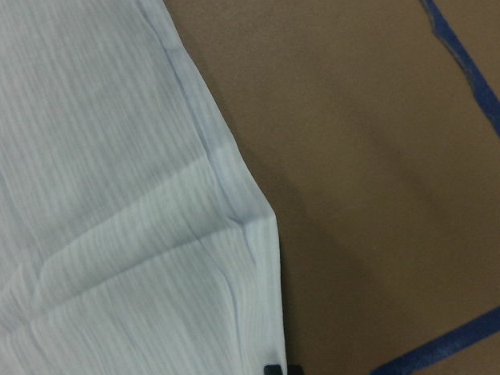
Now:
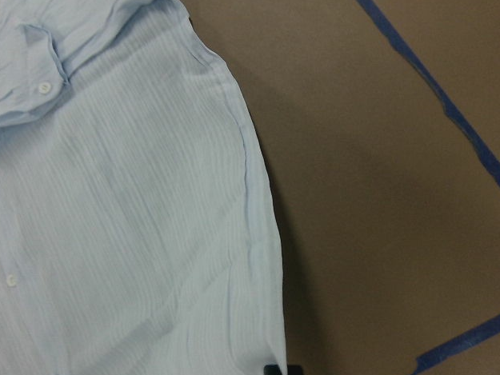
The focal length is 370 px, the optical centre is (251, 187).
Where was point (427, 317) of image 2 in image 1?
[390, 313]
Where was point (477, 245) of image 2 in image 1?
[464, 214]
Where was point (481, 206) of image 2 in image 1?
[473, 161]
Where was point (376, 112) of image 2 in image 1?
[341, 22]
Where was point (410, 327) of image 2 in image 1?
[366, 327]
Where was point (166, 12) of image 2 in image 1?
out of view
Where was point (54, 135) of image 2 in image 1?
out of view
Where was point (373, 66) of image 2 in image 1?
out of view
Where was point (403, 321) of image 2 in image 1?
[357, 318]
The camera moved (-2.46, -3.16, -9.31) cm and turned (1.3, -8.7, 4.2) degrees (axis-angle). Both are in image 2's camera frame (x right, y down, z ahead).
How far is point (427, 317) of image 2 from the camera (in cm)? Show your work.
Same point in image 1: (390, 313)
Lens distortion: small
Corrected for the turn = (390, 313) rotated by (-1.3, 8.7, -4.2) degrees = (470, 319)
Disparity in x = 470 - 427 = 43 px
Pixels from centre = 470 - 251 = 219 px
Depth = (focal length × move right - pixels from centre × move ahead) / disparity = (370 × (-2.46) - 219 × (-9.31)) / 43 = (-910.2 - (-2038.89)) / 43 = 1128.69 / 43 = 26.2 cm
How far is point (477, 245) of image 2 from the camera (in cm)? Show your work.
Same point in image 1: (464, 214)
Lens distortion: small
Corrected for the turn = (464, 214) rotated by (-1.3, 8.7, -4.2) degrees = (549, 206)
Disparity in x = 549 - 477 = 72 px
Pixels from centre = 549 - 251 = 298 px
Depth = (focal length × move right - pixels from centre × move ahead) / disparity = (370 × (-2.46) - 298 × (-9.31)) / 72 = (-910.2 - (-2774.38)) / 72 = 1864.18 / 72 = 25.9 cm
